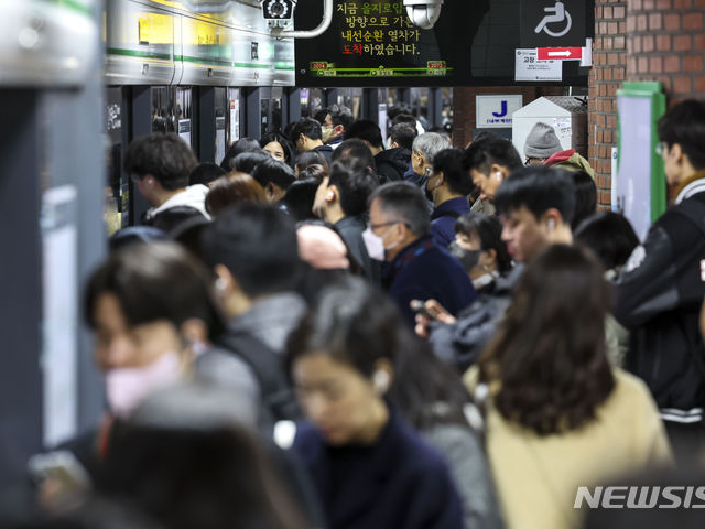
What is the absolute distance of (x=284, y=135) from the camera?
24826 mm

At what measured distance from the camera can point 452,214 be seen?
11931 mm

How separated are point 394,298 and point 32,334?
13.7 ft

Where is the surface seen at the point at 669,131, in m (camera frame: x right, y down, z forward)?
(1.10, -0.46, 9.12)

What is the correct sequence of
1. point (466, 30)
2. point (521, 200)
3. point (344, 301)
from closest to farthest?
point (344, 301) < point (521, 200) < point (466, 30)

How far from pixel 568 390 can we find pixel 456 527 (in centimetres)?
92

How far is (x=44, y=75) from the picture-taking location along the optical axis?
509 centimetres

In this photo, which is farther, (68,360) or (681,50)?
(681,50)

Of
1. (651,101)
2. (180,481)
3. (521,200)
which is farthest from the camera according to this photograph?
(651,101)

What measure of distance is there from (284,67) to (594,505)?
23777 millimetres

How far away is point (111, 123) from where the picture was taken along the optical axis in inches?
632

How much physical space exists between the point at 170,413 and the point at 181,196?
702 cm

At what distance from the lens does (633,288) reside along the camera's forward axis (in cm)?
864

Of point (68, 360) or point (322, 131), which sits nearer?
point (68, 360)

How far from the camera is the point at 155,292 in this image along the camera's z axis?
4.83m

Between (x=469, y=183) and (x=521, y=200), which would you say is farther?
(x=469, y=183)

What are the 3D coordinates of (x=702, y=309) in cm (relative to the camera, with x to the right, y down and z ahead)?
(117, 15, 880)

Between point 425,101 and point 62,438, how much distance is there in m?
60.8

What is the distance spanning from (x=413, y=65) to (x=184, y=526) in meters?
19.8

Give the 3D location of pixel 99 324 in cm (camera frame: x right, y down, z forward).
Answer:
(-47, 11, 492)

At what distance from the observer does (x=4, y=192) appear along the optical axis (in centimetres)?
511

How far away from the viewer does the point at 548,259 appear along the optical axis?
590 cm

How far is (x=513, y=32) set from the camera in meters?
21.8
